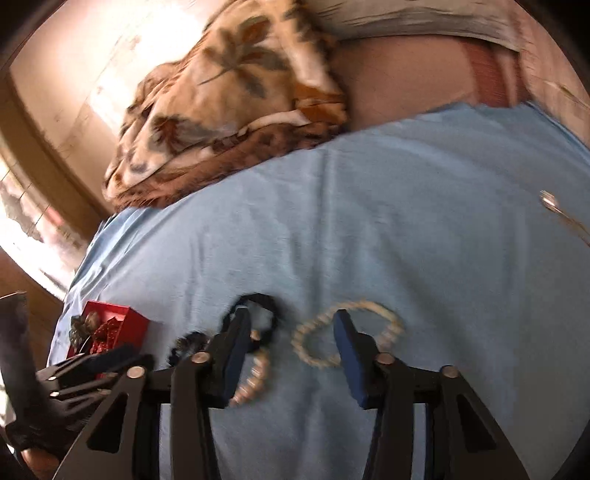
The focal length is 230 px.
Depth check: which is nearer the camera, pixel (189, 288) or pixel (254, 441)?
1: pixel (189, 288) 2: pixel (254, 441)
2
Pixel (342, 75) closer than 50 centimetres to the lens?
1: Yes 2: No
1
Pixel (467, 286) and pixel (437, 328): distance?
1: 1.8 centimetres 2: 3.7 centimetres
2
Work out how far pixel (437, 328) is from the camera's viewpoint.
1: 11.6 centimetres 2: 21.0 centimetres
1
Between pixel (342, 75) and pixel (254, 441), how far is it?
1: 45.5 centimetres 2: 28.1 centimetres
1
